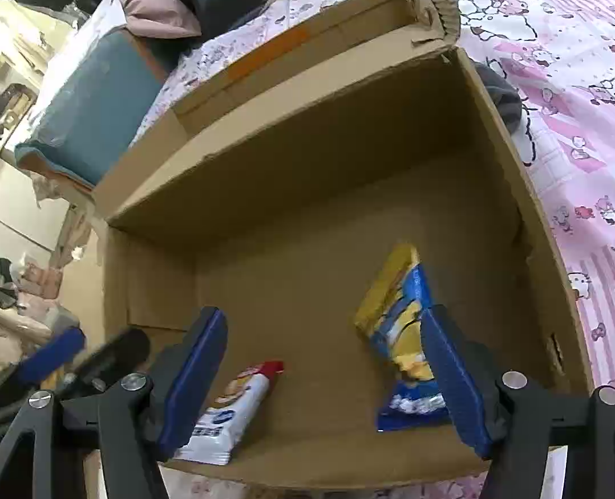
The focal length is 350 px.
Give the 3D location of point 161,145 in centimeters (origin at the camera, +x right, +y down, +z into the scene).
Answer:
(-15.8, -10.8, 34.1)

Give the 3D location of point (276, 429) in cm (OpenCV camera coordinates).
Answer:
(-2.4, 13.8, 24.3)

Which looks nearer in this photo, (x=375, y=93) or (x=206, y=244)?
(x=375, y=93)

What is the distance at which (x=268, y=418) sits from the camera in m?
0.250

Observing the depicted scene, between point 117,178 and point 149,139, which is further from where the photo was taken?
point 149,139

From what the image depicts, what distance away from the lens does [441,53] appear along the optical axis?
0.466 feet

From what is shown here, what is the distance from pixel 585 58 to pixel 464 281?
24.3 cm

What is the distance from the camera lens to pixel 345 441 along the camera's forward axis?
7.63 inches

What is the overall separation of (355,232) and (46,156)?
531mm

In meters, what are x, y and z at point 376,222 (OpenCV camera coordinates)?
(0.050, -0.019, 0.250)

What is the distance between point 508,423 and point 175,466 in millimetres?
193

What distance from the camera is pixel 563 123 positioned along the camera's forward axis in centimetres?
20.6

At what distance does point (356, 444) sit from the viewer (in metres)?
0.182

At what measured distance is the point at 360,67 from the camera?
0.183m

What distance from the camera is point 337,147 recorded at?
209mm

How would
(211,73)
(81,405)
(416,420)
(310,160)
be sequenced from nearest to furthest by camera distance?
(81,405), (416,420), (310,160), (211,73)

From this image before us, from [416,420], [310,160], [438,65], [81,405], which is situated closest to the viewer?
[81,405]

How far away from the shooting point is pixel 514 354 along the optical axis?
0.179 meters

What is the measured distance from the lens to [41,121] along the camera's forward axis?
1.472 feet

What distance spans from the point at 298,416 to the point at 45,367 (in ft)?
0.594

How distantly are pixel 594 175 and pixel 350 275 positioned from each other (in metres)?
0.194

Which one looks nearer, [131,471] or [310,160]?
[131,471]
